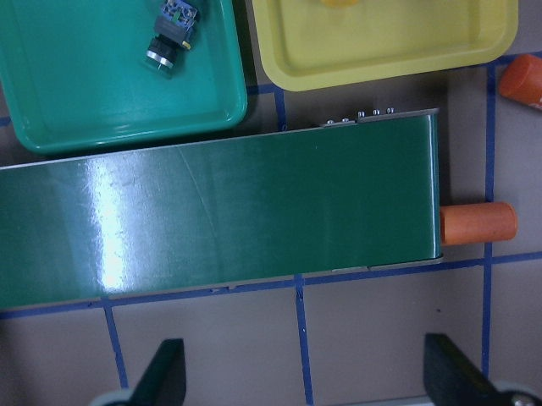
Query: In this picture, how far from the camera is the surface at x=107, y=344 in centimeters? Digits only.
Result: 51.3
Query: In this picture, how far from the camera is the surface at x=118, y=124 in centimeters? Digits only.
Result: 44.2
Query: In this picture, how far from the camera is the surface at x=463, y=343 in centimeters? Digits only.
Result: 51.8
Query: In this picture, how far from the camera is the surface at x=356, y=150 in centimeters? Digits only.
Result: 38.3
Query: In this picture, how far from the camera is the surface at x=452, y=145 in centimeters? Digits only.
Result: 45.4
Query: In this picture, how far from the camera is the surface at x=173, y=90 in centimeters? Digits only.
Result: 43.4
